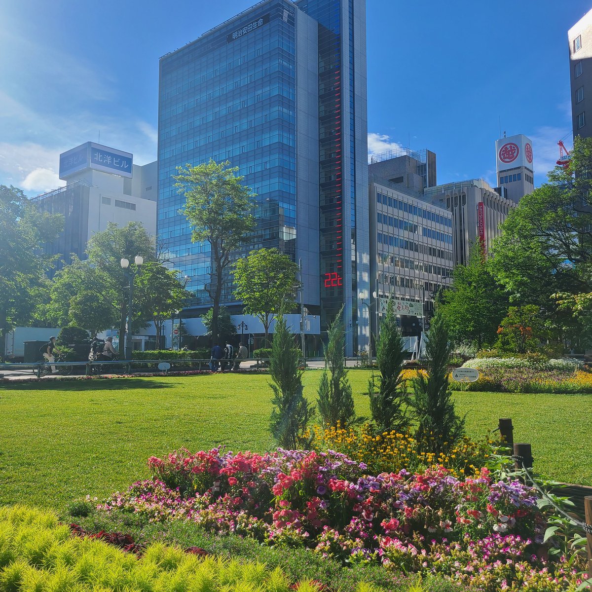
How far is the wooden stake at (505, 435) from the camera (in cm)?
607.4
